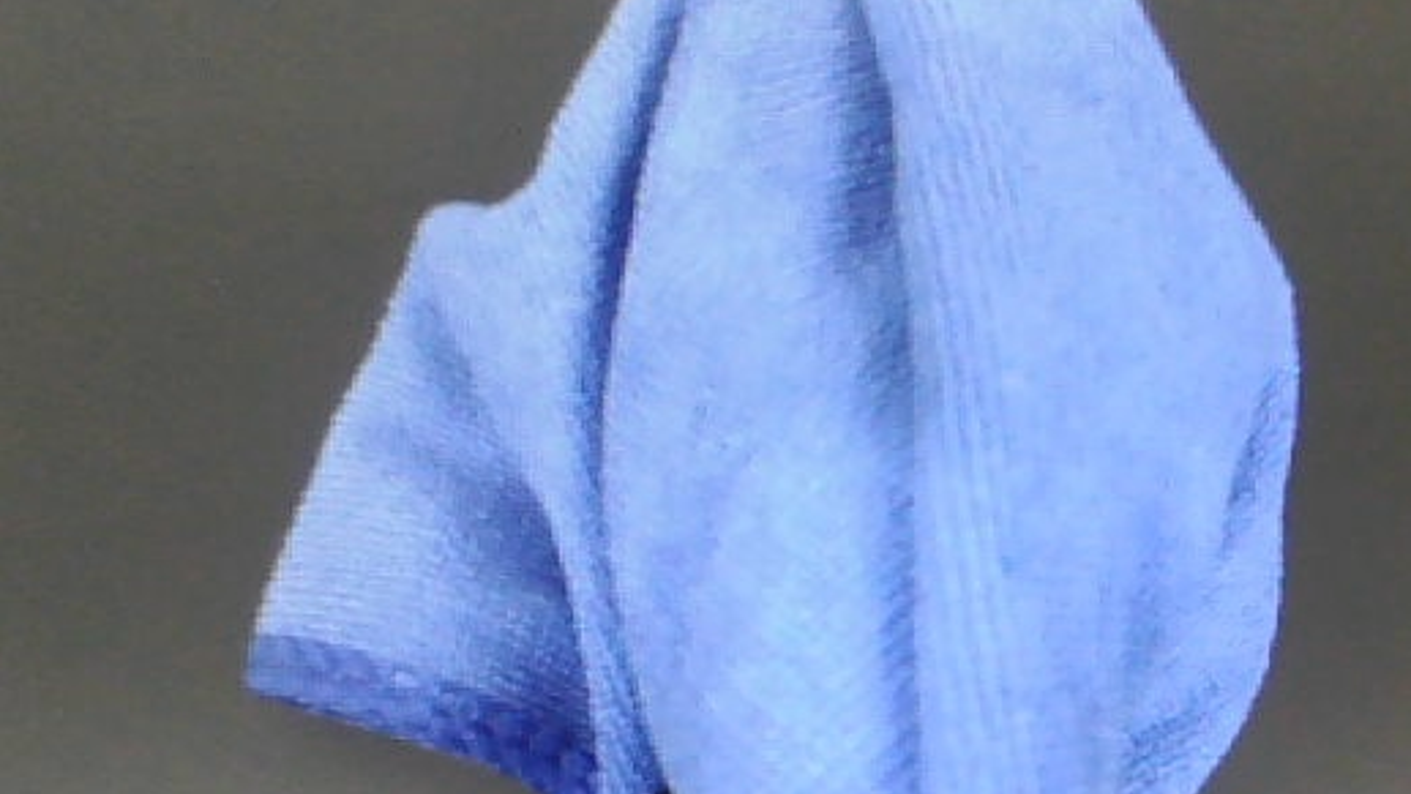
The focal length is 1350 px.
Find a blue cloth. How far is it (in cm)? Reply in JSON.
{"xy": [871, 530], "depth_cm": 9.5}
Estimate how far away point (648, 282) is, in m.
0.110
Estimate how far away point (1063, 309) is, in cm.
10.3
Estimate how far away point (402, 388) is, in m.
0.129
